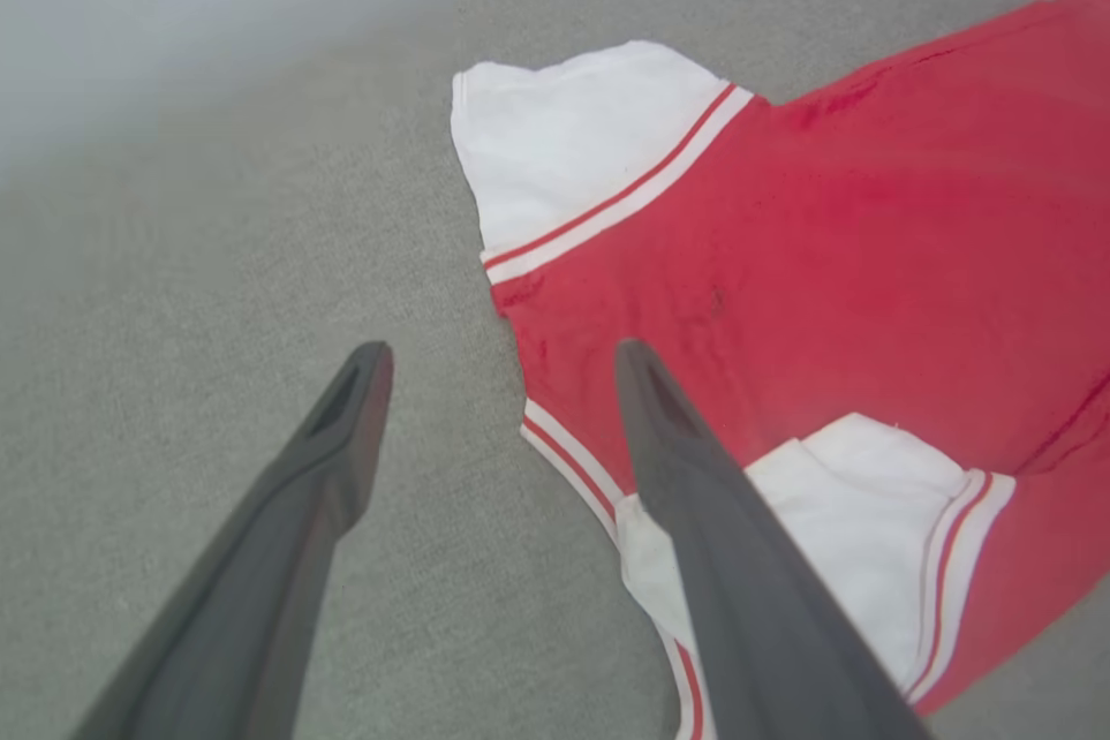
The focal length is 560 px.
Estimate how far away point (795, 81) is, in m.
0.316
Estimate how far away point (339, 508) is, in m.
0.082
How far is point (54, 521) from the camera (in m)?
0.253
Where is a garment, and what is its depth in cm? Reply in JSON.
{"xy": [884, 257], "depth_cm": 27.1}
